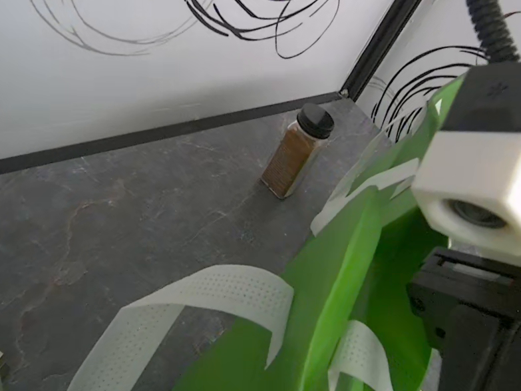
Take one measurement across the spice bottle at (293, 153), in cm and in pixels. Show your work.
Physical span ~ 11.3 cm
Edges: (270, 189), (323, 109)
Span in the image = sqrt((323 - 270)**2 + (189 - 109)**2) = 96 px
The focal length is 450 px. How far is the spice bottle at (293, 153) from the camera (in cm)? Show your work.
Depth = focal length * physical span / span in the image = 450 * 11.3 / 96 = 53.0 cm
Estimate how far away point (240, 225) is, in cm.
49.8
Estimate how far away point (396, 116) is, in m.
0.833
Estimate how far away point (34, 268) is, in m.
0.364
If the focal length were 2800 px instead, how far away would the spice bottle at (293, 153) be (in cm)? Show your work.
Depth = focal length * physical span / span in the image = 2800 * 11.3 / 96 = 329.6 cm
